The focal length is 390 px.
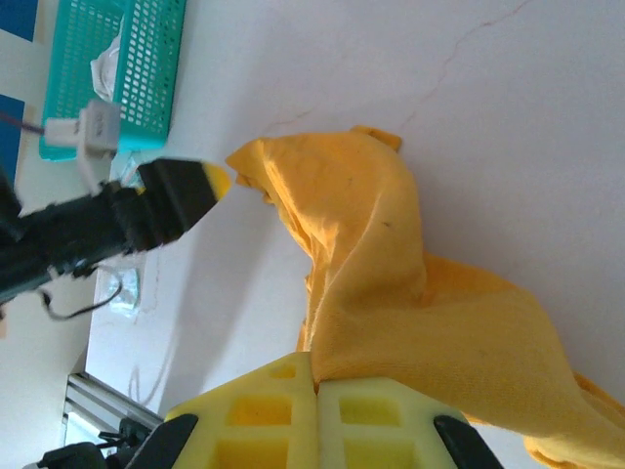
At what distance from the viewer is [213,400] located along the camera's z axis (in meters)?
0.07

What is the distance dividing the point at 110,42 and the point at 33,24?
120mm

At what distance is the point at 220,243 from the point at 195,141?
0.552 feet

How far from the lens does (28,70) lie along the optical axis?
2.182ft

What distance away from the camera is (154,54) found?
56.8 cm

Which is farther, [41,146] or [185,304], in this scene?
[41,146]

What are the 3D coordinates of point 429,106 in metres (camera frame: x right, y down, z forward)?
(0.110, -0.119, 0.356)

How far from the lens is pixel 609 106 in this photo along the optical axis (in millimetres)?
274

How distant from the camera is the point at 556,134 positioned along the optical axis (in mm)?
293

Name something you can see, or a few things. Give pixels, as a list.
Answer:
- t-shirt (392,293)

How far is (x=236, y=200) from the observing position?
19.71 inches

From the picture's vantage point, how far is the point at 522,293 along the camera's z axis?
0.28 meters

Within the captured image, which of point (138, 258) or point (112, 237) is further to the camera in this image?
point (138, 258)

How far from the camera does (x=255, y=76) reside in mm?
503

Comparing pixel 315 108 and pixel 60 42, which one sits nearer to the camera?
pixel 315 108

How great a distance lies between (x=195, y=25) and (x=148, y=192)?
434mm

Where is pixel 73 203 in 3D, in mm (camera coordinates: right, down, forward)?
(-187, -24, 300)

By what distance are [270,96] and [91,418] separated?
2.043ft
